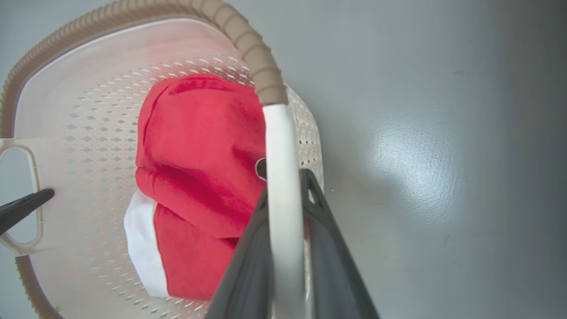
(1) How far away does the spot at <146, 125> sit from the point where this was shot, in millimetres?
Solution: 168 mm
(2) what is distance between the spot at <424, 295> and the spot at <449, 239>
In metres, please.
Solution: 0.063 m
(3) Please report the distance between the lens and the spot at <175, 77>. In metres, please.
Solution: 0.175 m
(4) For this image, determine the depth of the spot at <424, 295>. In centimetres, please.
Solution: 21.5 cm
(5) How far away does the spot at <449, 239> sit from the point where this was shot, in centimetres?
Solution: 20.5 cm
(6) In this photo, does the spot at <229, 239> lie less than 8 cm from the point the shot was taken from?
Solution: no
